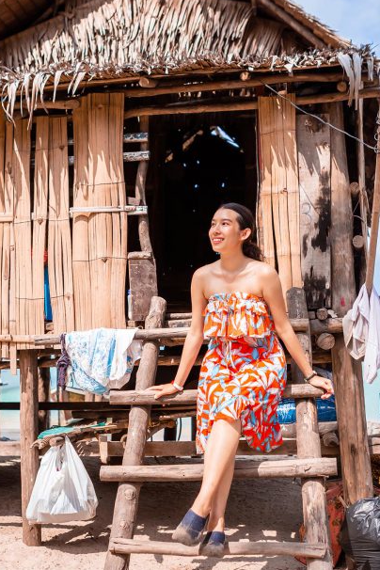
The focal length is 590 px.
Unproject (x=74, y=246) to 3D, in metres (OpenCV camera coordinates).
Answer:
(-1.07, -0.35, 5.45)

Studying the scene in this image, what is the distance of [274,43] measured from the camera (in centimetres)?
617

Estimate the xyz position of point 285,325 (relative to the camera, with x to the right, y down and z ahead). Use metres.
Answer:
(0.57, 0.25, 3.53)

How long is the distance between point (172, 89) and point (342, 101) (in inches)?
61.9

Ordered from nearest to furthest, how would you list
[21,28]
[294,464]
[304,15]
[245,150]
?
[294,464] < [304,15] < [21,28] < [245,150]

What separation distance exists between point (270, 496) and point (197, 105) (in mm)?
4480

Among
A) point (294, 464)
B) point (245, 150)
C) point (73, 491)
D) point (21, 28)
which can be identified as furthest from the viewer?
point (245, 150)

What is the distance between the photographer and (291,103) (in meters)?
5.19

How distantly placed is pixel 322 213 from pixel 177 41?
2723mm

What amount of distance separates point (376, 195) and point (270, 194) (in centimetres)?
131

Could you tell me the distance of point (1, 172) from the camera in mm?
5683

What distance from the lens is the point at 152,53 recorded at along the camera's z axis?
6363mm

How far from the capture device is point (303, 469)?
10.7 feet

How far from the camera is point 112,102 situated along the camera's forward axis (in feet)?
17.9

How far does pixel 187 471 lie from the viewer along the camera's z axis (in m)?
3.31

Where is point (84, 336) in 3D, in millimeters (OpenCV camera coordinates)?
(-878, 426, 4873)

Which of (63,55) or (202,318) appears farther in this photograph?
(63,55)

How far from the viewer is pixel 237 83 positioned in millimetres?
5075

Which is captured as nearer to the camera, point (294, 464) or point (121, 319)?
point (294, 464)

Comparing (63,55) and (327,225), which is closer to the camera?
(327,225)

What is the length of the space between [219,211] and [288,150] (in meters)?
1.89

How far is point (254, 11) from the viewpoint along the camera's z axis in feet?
20.3

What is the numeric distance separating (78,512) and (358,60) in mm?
4306
